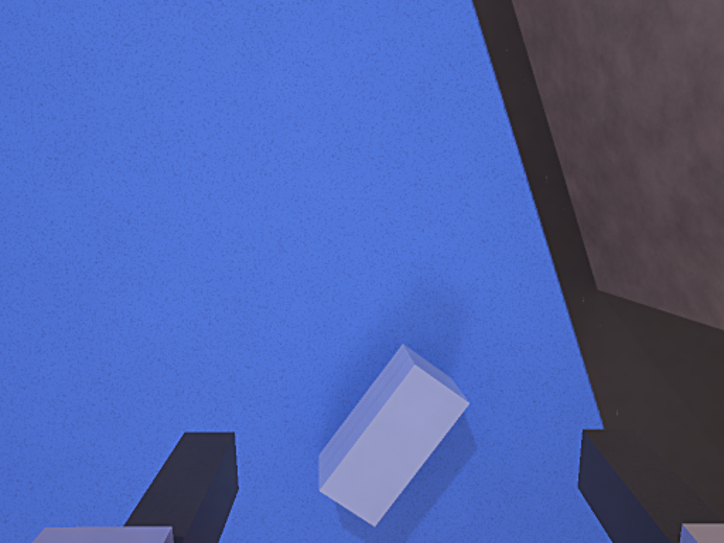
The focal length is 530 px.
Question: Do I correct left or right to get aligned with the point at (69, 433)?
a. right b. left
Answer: b

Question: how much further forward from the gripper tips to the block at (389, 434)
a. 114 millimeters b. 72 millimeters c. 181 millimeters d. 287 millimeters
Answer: c

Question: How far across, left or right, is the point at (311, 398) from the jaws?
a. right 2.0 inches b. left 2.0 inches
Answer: b

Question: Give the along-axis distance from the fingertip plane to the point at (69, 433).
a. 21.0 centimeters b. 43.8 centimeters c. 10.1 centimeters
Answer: a

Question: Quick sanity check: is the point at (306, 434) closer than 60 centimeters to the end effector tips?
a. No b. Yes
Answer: b

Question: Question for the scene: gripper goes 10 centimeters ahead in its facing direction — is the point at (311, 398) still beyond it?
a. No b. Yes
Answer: b

